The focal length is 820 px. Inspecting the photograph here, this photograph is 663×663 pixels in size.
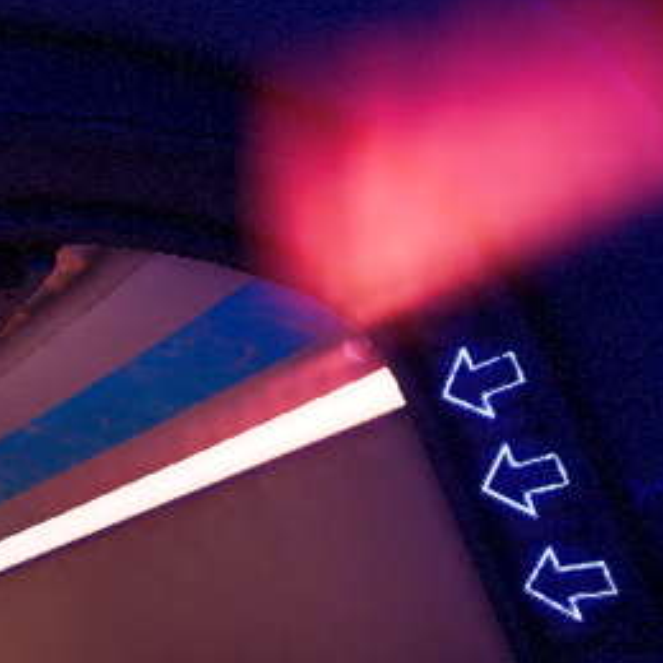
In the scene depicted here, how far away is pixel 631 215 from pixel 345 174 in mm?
3088

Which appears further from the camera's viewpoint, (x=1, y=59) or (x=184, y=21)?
(x=184, y=21)

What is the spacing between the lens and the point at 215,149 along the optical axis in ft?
26.1

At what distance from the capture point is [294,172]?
855 cm

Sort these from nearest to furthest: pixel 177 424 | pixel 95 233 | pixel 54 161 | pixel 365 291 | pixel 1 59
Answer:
pixel 1 59
pixel 54 161
pixel 95 233
pixel 365 291
pixel 177 424

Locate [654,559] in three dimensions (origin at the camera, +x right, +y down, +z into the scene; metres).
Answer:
(3.86, 2.72, 9.59)

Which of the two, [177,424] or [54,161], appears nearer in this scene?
[54,161]

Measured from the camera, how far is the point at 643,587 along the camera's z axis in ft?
31.0

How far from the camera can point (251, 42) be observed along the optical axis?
7.73 meters

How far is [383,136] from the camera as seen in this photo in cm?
898

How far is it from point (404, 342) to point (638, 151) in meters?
4.35

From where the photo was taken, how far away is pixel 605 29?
7.73 m

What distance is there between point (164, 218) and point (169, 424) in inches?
274

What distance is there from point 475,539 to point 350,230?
4.62 meters

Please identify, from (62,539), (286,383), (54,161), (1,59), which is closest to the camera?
(1,59)

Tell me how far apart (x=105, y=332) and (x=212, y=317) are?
1.79m

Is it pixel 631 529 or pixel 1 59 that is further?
pixel 631 529

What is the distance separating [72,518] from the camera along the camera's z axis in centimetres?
1950

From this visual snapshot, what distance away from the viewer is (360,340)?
12.3 metres

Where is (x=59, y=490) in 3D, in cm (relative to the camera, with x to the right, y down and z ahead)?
(-603, 356, 1840)

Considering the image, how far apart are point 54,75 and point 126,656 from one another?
50.4 feet

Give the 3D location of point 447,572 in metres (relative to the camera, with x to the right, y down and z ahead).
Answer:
(1.85, 3.81, 12.84)

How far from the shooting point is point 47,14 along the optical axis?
6.81 m
